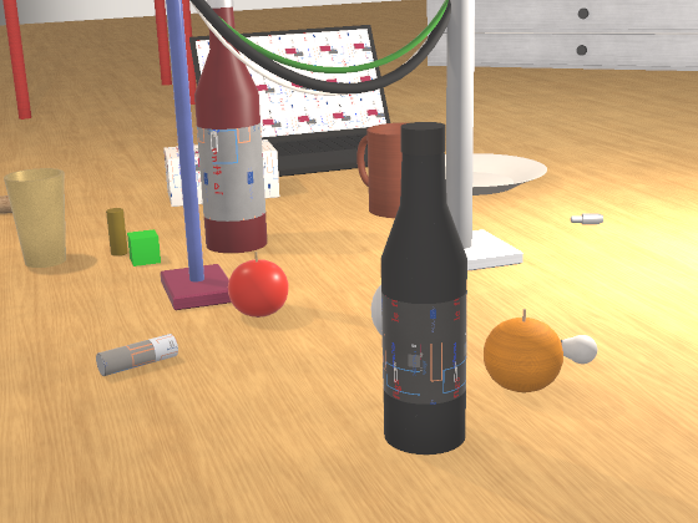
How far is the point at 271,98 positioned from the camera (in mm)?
1797

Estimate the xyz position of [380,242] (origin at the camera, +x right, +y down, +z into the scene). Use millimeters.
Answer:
(39, -24, 1207)

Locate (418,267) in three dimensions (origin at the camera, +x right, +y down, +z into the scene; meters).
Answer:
(0.046, 0.004, 0.665)

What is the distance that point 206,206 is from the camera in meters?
1.180

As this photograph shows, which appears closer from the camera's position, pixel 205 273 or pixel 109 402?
pixel 109 402

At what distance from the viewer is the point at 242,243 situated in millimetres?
1180

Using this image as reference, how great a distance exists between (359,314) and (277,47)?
3.176 feet

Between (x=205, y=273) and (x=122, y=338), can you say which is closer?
(x=122, y=338)

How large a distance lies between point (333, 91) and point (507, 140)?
807mm

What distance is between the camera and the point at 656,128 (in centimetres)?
183.0

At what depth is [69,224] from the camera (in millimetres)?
1329

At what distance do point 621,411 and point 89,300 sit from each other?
560 mm

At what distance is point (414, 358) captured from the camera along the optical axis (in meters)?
0.685

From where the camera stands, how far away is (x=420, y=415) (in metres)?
0.698

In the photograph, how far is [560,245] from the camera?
1.171 metres

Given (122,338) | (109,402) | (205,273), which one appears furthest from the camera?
(205,273)

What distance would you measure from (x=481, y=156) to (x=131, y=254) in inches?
25.17

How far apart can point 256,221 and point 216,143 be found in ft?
0.347

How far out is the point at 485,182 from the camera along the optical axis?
1.465 m

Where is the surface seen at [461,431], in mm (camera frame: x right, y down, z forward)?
(81, 123, 717)

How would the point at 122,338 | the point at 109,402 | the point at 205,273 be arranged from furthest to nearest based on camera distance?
the point at 205,273
the point at 122,338
the point at 109,402

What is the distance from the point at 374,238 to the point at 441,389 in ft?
1.786
